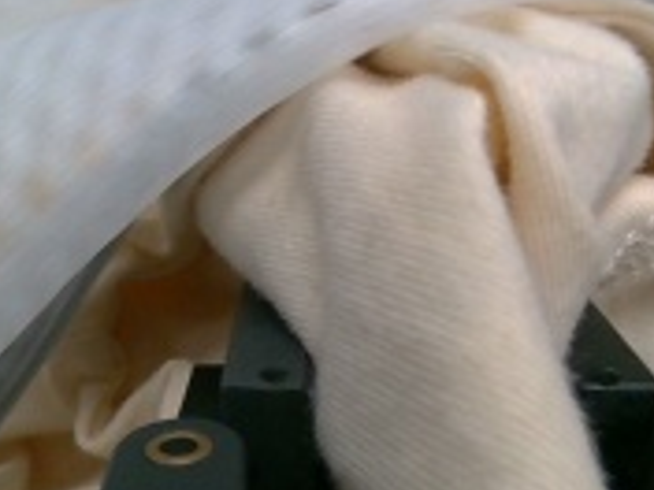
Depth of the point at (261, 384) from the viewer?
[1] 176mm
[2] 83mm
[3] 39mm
[2] 83mm
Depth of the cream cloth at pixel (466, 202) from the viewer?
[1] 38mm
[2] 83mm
[2] 83mm
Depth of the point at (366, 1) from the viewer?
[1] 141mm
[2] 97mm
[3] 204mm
[2] 97mm
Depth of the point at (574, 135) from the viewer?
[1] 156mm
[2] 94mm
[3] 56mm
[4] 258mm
[2] 94mm
